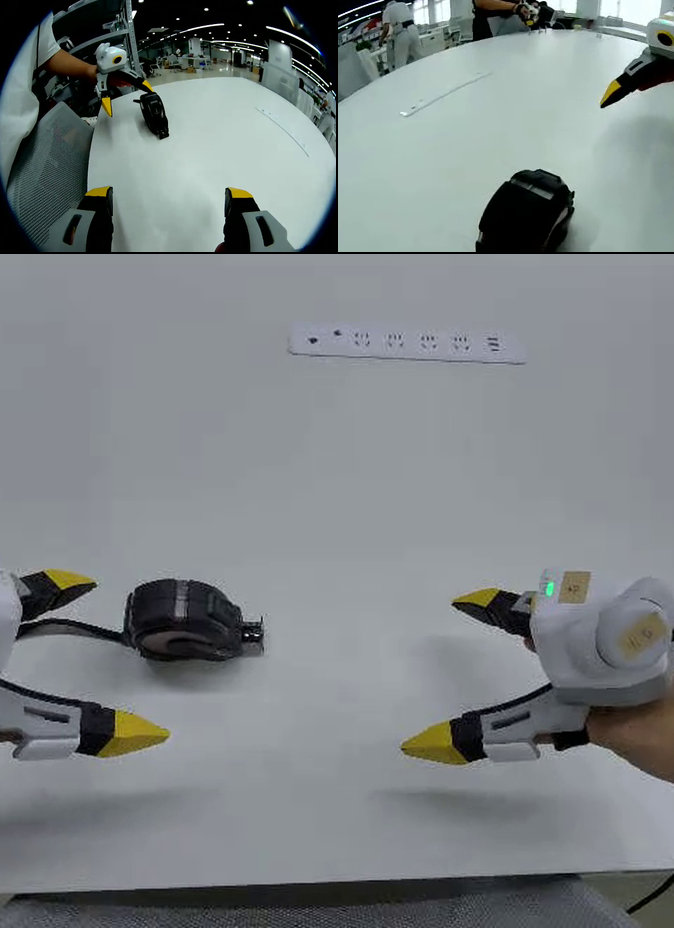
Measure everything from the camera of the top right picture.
Input: What distance separates the spot at (561,213) from the camera? Round it.
Output: 13 cm
Input: By how much does the camera's distance to the spot at (585,71) exceed its distance to the spot at (412,230)? Round it.
Output: 40 cm
Input: What depth would a depth sensor at the camera report for the spot at (588,12)? Round it.
Output: 495 cm
